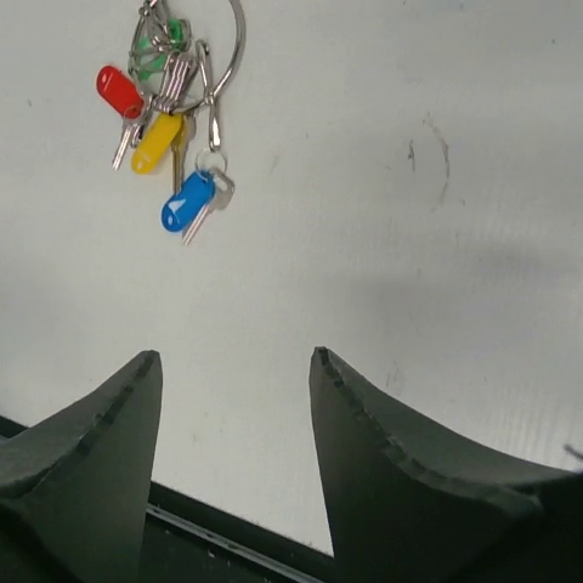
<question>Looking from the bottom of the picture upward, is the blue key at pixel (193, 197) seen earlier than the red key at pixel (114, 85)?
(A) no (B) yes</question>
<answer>B</answer>
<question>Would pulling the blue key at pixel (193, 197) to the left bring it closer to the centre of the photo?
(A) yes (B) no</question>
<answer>B</answer>
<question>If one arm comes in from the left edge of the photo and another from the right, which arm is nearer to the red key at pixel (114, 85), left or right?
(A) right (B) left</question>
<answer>B</answer>
